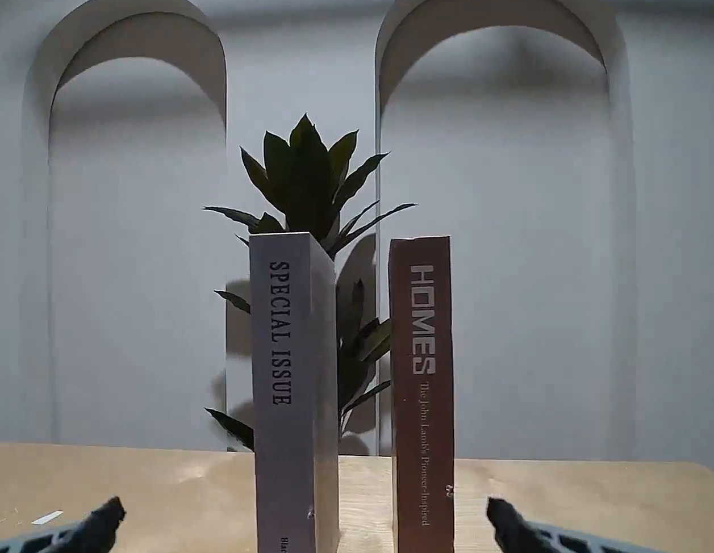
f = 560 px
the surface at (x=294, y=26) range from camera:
1875 mm
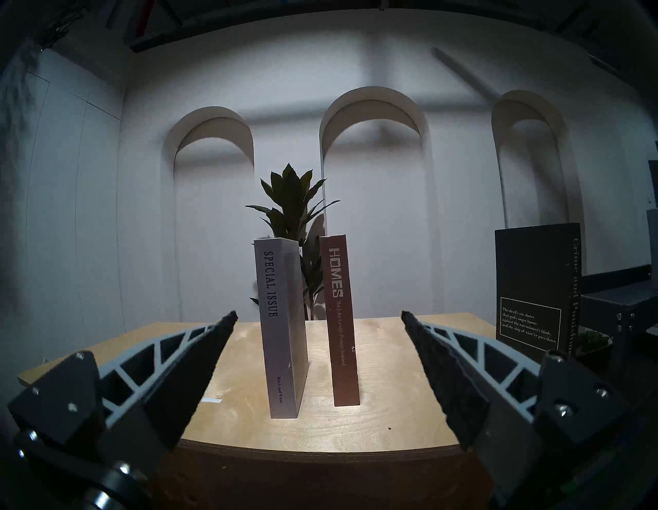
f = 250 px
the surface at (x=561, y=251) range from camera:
347 mm
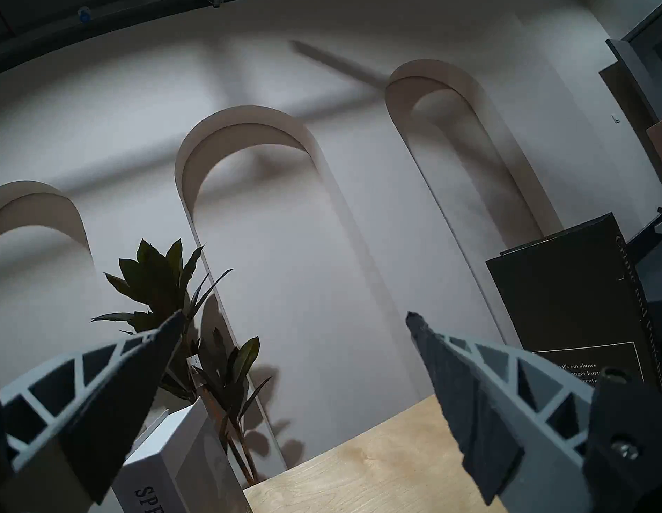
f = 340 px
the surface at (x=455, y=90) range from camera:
2375 mm
